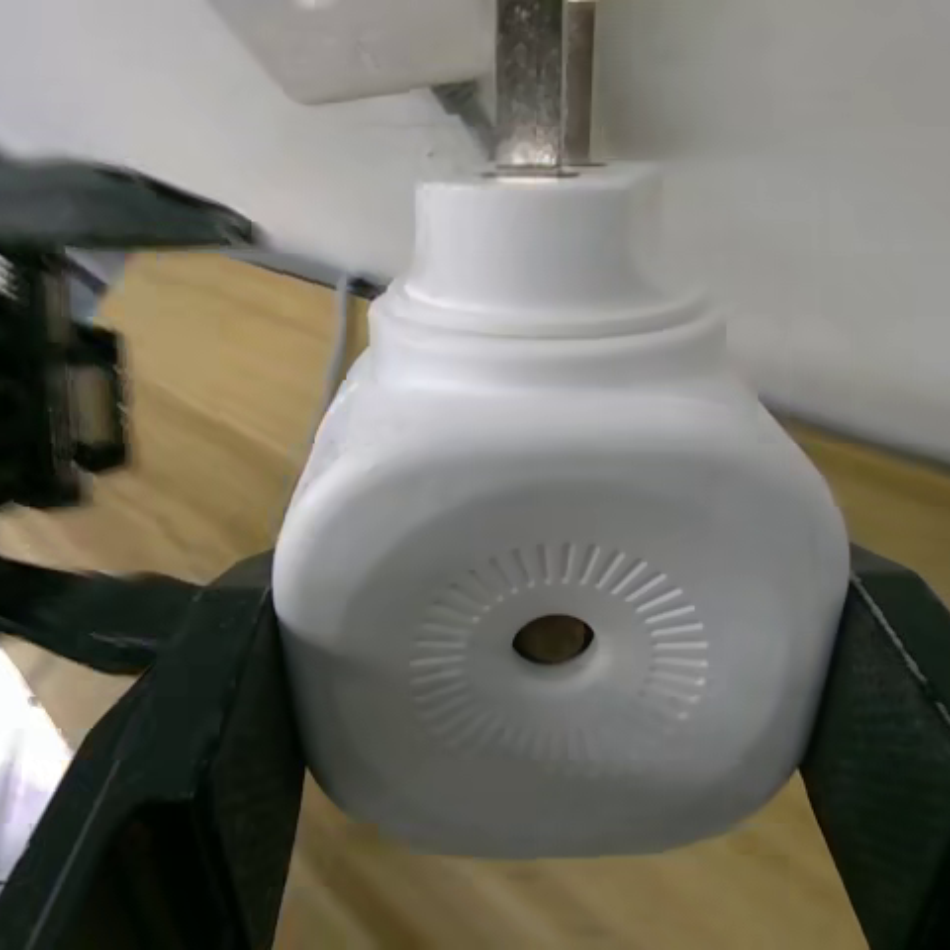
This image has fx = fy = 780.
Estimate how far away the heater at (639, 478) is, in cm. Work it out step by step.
Physical size: about 5.3 cm
Endpoints: (352, 369), (848, 557)
Size in the image = sqrt((848 - 352)^2 + (557 - 369)^2) = 530 px
Distance = focal length * physical size / size in the image = 780 * 5.3 / 530 = 7.8 cm
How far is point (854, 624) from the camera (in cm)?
7.4
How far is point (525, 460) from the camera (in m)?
0.067
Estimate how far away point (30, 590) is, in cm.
16.2
